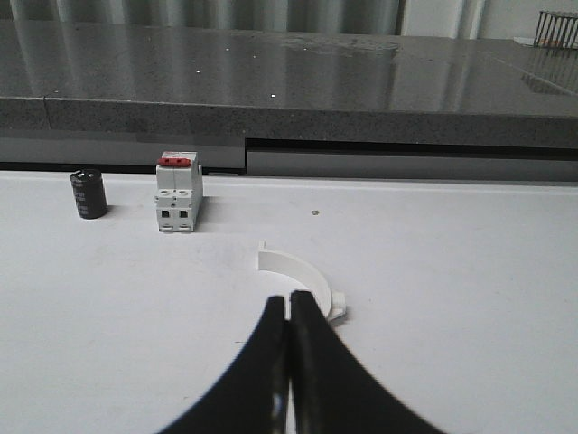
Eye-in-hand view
Operator: From the image, estimate how long the black capacitor really is.
Robot: ~0.052 meters
